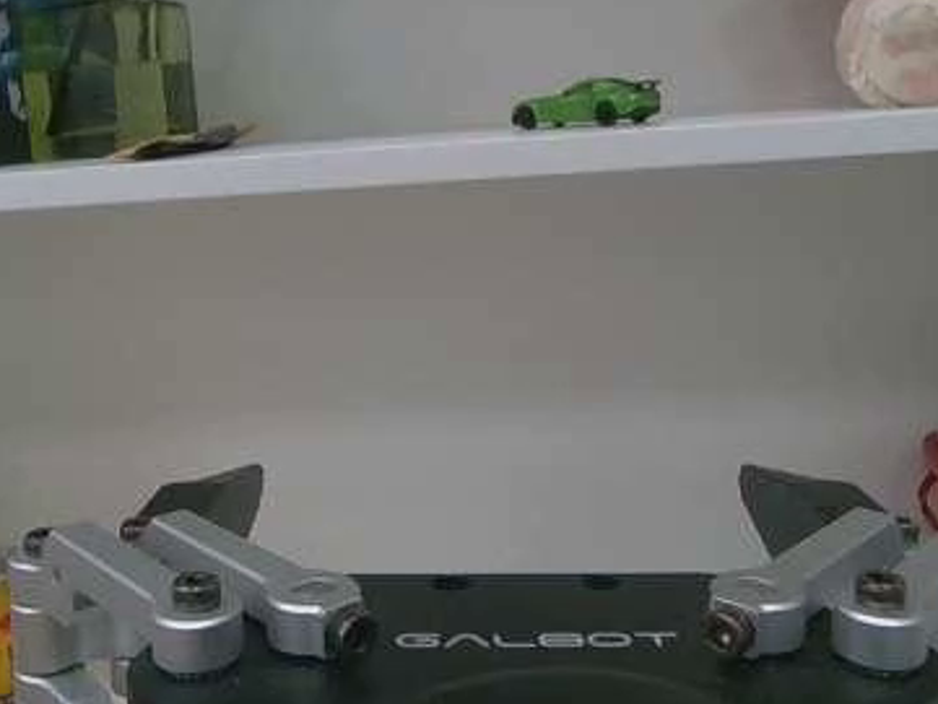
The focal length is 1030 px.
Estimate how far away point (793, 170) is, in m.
0.695
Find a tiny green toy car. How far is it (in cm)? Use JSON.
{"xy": [606, 100], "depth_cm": 52.1}
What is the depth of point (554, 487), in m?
0.744
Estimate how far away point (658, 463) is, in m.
0.735
